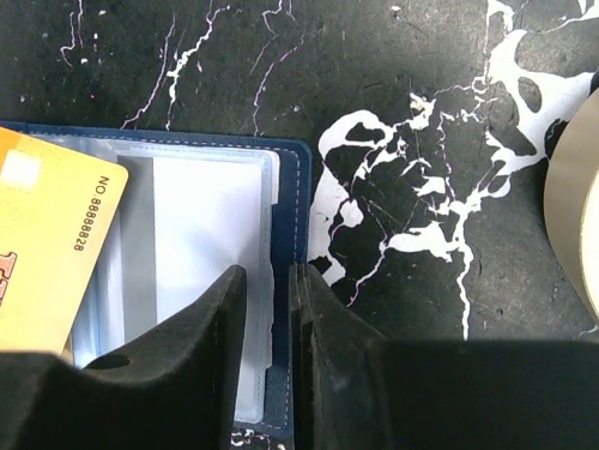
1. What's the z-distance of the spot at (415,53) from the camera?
12.9 cm.
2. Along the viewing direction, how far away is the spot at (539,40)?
12.2 cm.
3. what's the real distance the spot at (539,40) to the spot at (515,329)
8.3 cm.
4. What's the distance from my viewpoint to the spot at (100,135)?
15.7 cm.
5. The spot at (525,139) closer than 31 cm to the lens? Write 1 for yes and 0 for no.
1
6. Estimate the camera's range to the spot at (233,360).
11.5 cm.
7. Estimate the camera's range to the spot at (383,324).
15.4 cm.
